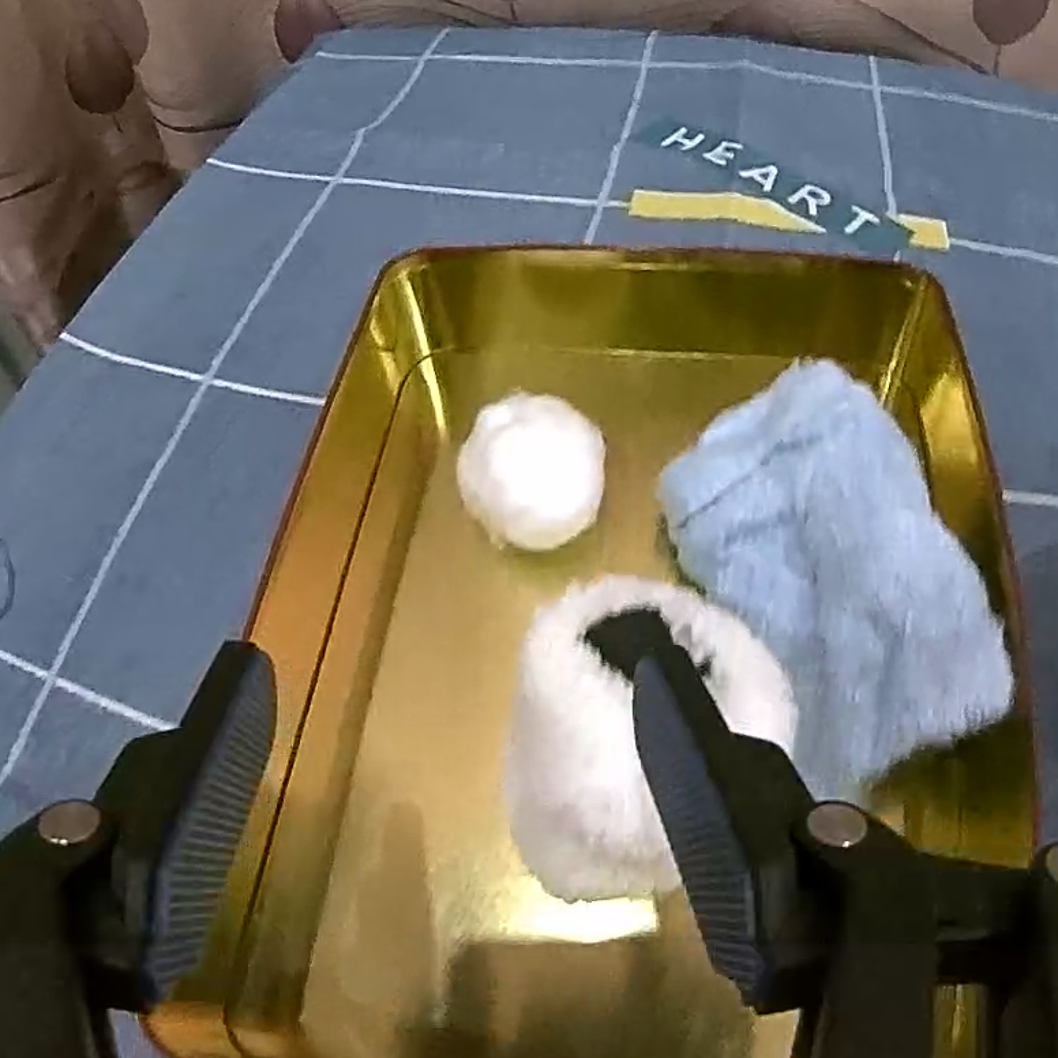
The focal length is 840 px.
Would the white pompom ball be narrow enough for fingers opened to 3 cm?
No.

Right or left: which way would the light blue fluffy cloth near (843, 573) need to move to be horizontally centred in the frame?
left

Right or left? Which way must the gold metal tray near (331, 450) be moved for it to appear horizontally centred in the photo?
right

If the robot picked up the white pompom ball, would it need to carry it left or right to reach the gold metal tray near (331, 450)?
left

